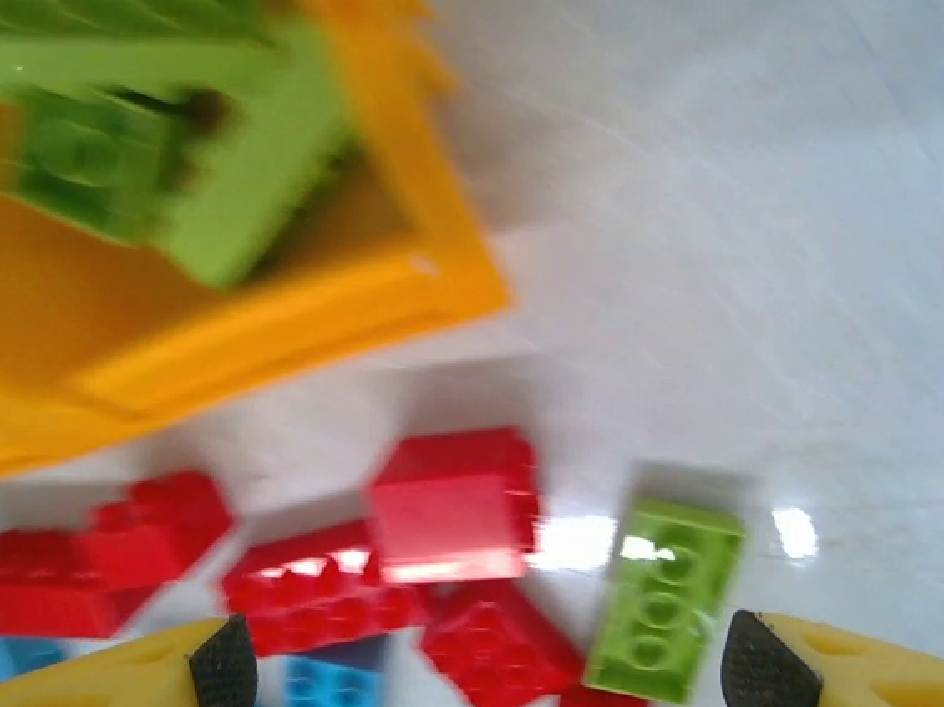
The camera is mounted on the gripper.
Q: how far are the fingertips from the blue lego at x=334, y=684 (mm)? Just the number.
142

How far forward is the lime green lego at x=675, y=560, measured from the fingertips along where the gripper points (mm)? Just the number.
83

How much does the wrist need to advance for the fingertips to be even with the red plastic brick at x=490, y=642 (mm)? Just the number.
79

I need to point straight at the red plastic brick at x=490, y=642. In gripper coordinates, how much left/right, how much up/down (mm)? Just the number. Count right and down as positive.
[+2, +81]

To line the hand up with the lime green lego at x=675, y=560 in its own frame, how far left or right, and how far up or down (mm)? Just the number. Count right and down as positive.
[+56, +52]

